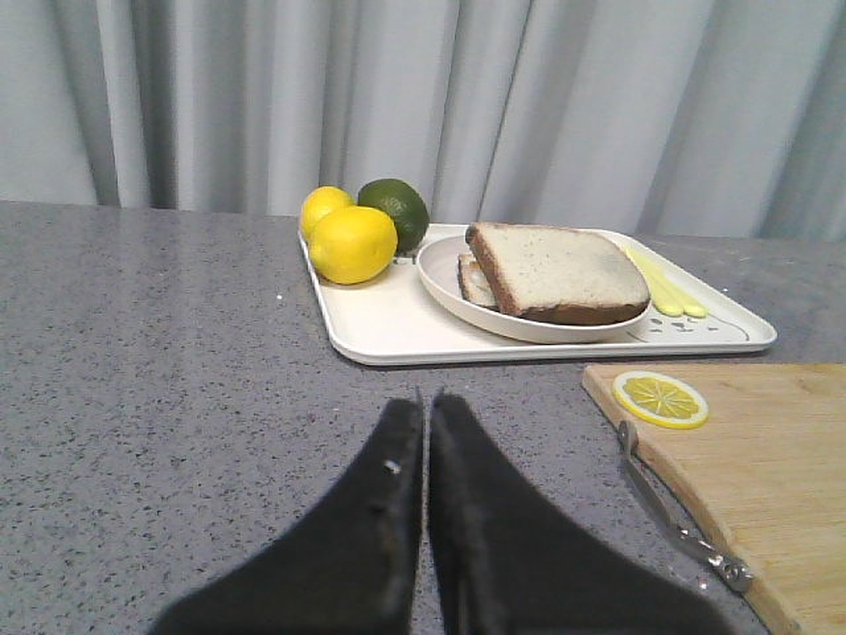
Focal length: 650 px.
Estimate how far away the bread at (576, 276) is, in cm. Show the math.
Actual span: about 14.1 cm
Opposite edges: (481, 268), (646, 282)
Span in pixels = sqrt((646 - 481)^2 + (282 - 268)^2) = 166 px
Depth = focal length * actual span / span in pixels = 650 * 14.1 / 166 = 55.2 cm
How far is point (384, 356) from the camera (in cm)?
42.7
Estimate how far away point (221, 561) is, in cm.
27.8
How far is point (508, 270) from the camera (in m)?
0.497
